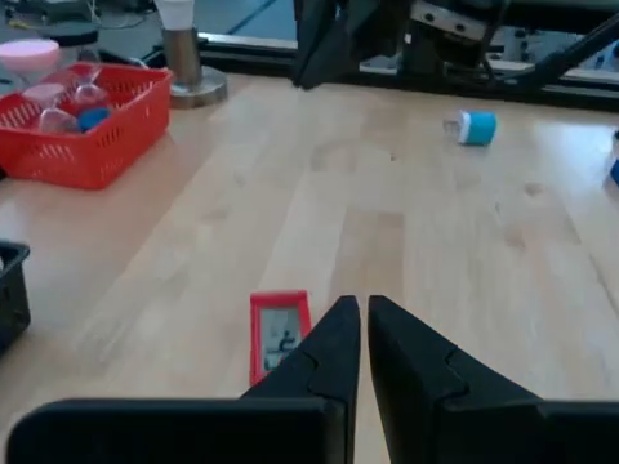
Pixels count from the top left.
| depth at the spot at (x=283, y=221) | 13.1 inches. |
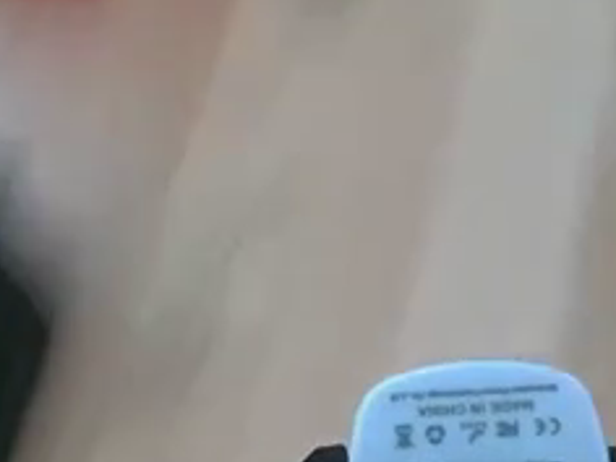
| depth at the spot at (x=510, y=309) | 9.6 inches. |
